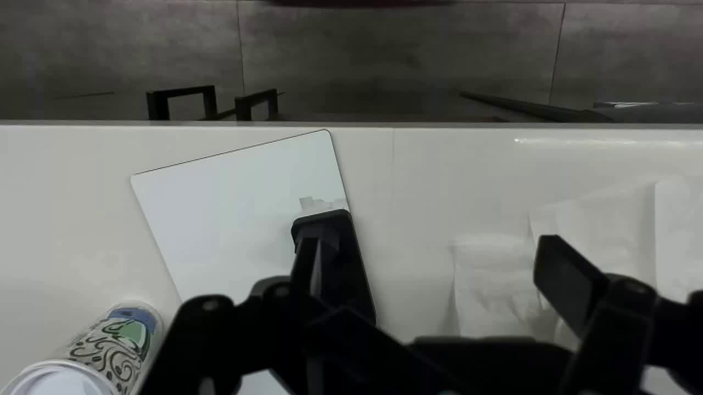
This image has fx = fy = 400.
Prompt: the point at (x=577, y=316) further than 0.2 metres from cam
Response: No.

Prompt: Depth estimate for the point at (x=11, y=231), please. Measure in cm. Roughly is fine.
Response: About 42 centimetres.

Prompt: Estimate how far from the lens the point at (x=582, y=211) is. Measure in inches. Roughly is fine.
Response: About 16 inches.

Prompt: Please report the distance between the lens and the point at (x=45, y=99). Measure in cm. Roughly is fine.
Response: About 130 centimetres.

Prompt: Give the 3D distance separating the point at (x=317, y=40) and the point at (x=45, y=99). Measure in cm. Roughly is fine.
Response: About 90 centimetres.

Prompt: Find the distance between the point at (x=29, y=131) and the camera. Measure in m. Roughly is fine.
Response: About 0.39 metres.

